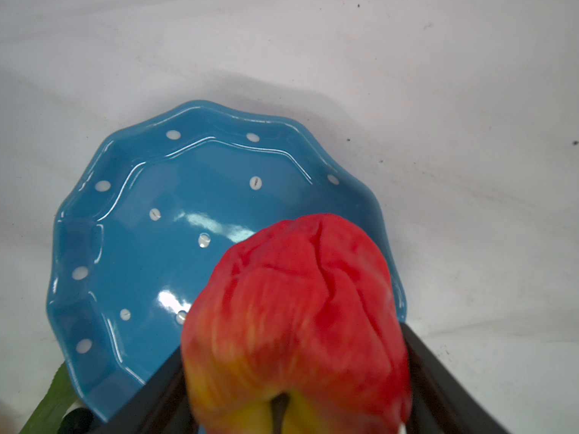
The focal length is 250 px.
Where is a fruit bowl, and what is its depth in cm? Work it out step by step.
Location: (207, 172)
Endpoints: (48, 294), (366, 187)
Size in the image = √((366 − 48)² + (294 − 187)²) = 336 px
Actual size ≈ 18.0 cm
Distance from the camera = focal length × actual size ÷ size in the image = 250 × 18.0 ÷ 336 = 13.4 cm
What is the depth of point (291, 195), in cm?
13.6
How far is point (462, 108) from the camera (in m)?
0.133
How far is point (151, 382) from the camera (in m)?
0.067
